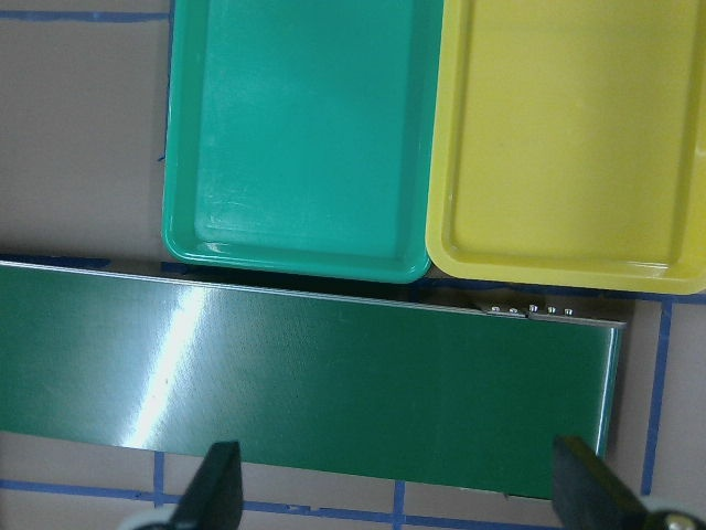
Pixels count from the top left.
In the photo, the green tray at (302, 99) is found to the left of the gripper.
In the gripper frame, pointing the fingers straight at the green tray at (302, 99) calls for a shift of 2.5 in left and 6.9 in up.
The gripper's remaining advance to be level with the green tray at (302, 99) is 13.5 in.
